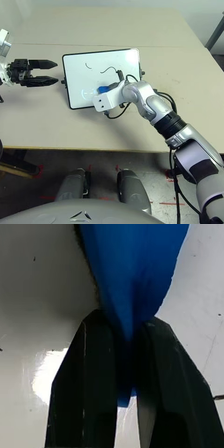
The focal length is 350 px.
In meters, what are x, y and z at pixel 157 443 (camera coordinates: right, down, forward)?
(0.011, 0.025, 0.087)

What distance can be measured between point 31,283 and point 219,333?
3.49 inches

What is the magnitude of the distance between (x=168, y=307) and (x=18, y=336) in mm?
61

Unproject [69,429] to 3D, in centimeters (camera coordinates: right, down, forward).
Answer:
(-0.9, 2.0, 7.6)

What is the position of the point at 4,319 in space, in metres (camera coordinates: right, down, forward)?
(-0.037, -0.006, 0.118)

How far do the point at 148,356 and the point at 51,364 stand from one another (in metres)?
0.050

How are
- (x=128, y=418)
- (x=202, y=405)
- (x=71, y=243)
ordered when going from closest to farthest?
(x=202, y=405)
(x=71, y=243)
(x=128, y=418)

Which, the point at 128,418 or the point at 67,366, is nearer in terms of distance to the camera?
the point at 67,366

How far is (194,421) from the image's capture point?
0.078 m

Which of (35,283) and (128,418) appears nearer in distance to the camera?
(35,283)

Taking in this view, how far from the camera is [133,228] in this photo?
103 mm

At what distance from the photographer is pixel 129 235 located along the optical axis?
10.3 cm

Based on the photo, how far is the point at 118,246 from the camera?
0.103 metres

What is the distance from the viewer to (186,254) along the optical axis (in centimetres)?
13.4

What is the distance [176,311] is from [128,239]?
50 mm

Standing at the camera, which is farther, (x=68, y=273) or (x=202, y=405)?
(x=68, y=273)

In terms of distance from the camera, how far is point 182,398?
8.4cm

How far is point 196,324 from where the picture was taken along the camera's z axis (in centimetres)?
15.2

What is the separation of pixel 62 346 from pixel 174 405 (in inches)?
2.44

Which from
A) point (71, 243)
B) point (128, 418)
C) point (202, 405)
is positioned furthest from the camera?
point (128, 418)

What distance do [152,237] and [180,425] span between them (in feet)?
0.187

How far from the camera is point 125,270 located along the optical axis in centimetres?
10.6

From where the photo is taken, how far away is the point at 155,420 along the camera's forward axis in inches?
3.26
